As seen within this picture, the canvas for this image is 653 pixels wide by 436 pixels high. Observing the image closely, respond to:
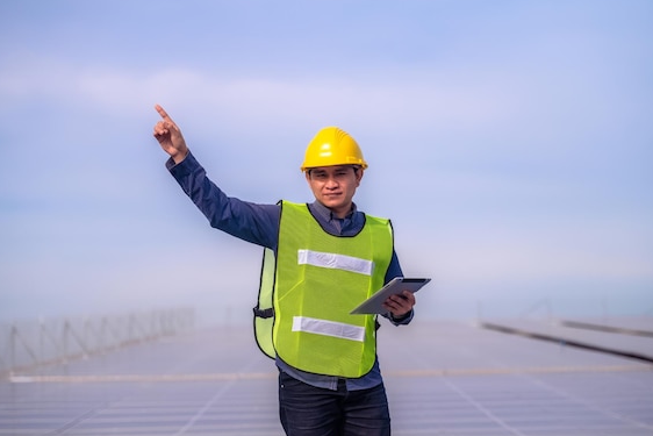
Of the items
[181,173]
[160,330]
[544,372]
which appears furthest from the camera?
[160,330]

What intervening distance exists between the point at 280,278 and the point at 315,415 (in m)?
0.58

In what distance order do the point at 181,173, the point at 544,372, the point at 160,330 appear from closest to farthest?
the point at 181,173
the point at 544,372
the point at 160,330

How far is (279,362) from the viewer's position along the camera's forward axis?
15.2 feet

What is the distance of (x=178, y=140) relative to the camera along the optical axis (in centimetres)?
446

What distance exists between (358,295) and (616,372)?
49.3 feet

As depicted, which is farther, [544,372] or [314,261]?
[544,372]

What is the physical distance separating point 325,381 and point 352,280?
1.43 ft

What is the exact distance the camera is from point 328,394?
4.51 m

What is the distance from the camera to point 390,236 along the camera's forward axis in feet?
15.8

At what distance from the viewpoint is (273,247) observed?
15.1ft

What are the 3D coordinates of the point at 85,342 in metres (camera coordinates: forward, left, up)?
(26.13, 5.71, -2.94)

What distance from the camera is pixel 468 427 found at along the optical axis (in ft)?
37.5

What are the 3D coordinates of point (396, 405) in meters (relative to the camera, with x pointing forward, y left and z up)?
(13.97, -0.89, -2.37)

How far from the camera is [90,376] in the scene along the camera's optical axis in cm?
2014

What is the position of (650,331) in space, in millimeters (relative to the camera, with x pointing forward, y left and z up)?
(32628, -9598, -3378)

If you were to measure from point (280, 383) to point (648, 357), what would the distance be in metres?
18.3

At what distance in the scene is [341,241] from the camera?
4.64m

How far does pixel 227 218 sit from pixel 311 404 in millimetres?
832

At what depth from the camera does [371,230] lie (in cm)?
474

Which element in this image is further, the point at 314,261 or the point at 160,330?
the point at 160,330

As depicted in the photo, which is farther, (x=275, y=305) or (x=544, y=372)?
(x=544, y=372)

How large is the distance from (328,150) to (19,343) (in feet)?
57.5
